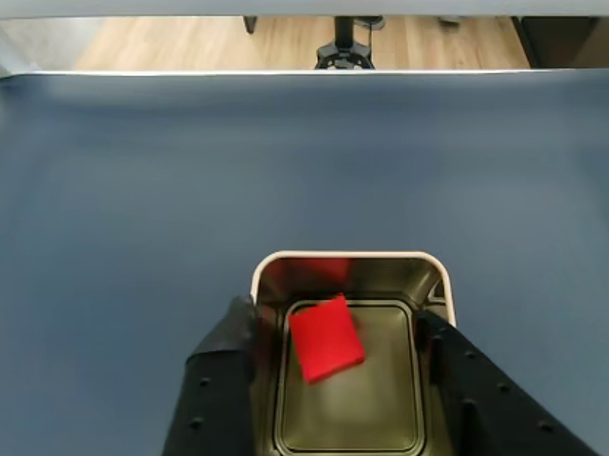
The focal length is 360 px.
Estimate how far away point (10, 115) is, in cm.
29.1
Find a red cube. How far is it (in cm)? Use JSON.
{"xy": [327, 340], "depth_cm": 18.5}
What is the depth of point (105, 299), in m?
0.226
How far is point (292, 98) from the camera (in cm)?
30.5
